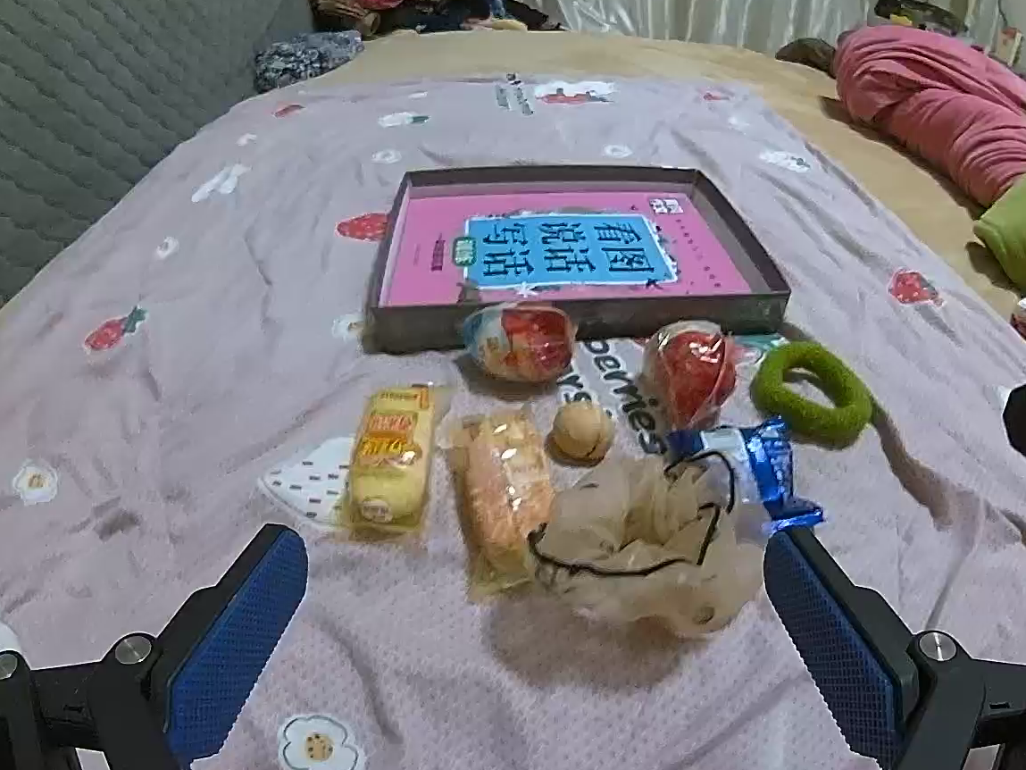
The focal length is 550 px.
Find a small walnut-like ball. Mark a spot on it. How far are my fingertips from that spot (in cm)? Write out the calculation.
Where the fingertips would meet: at (539, 513), depth ~ 13.1 cm
Small walnut-like ball: at (580, 431), depth ~ 28.8 cm
Ahead = object depth - fingertip depth = 28.8 - 13.1 = 15.7 cm
Right of the fingertips ~ 2.1 cm
Down from the fingertips ~ -0.2 cm
Distance = sqrt(ahead**2 + right**2 + down**2) = sqrt(15.7**2 + 2.1**2 + (-0.2)**2) = 15.8 cm
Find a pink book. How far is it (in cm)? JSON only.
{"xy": [563, 250], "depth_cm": 46.3}
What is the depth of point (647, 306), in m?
0.374
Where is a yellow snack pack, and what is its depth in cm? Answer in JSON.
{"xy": [389, 460], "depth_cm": 25.9}
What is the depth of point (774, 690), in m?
0.186
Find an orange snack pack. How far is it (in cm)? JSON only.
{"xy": [503, 494], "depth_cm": 25.2}
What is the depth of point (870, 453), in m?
0.289
